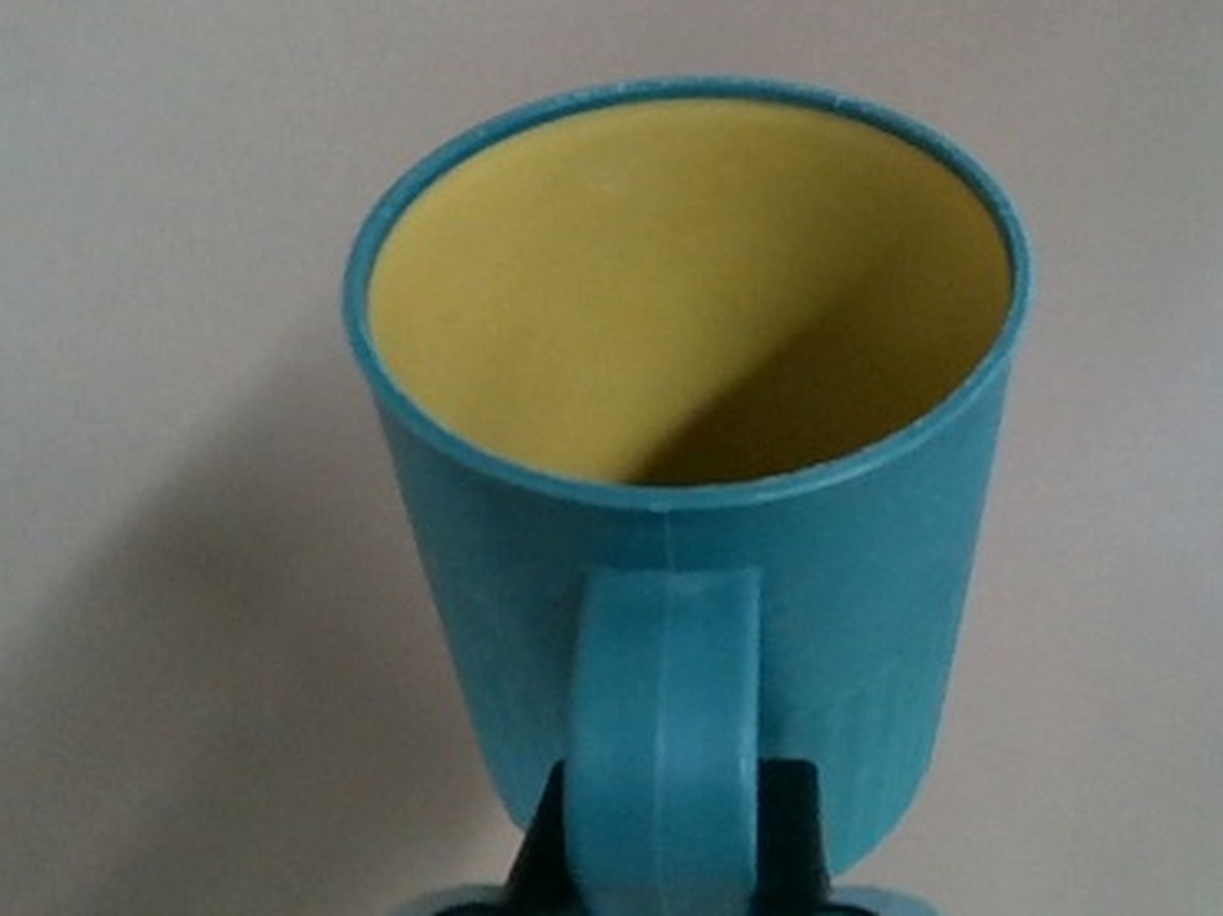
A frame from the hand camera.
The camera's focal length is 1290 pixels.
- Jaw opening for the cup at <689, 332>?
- 71 millimeters or so.
